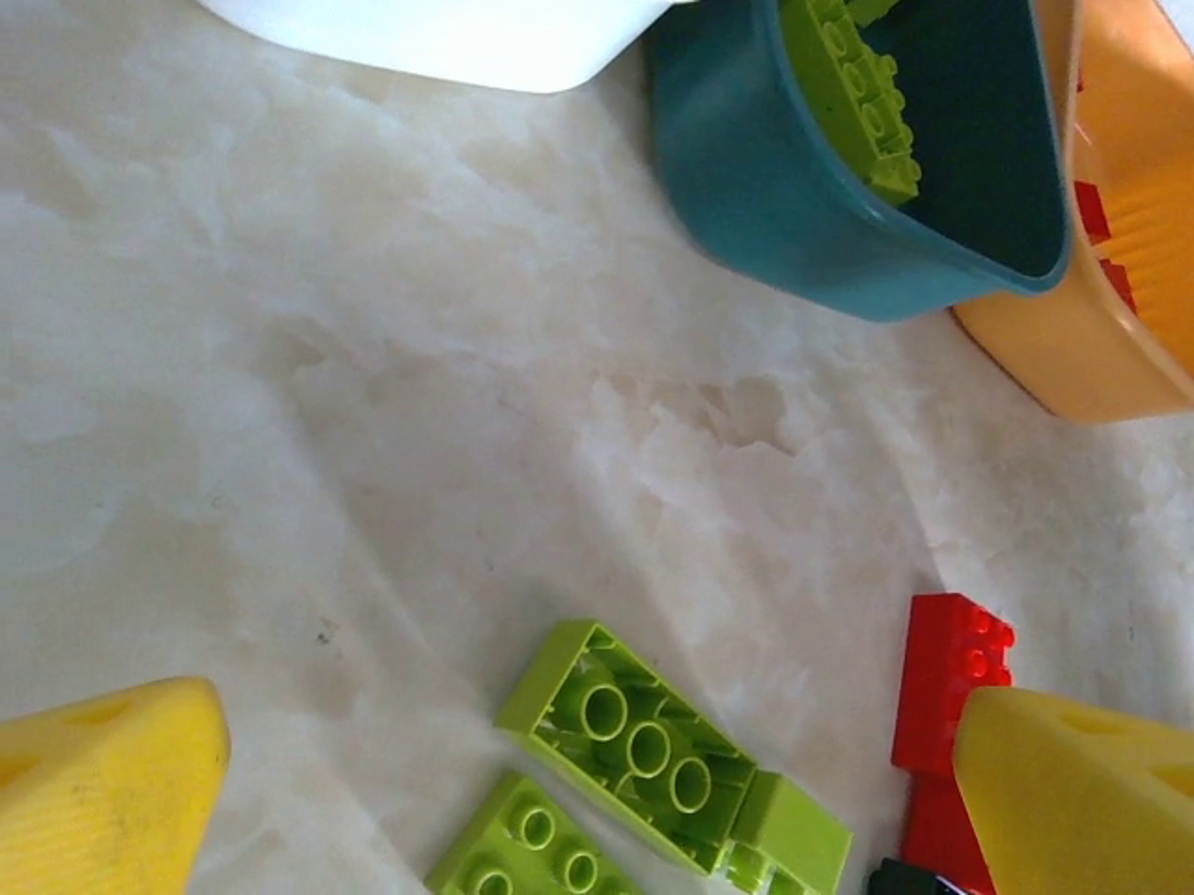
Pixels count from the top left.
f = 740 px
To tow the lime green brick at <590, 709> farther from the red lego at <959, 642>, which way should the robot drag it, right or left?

left

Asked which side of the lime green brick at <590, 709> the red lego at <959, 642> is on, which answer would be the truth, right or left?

right

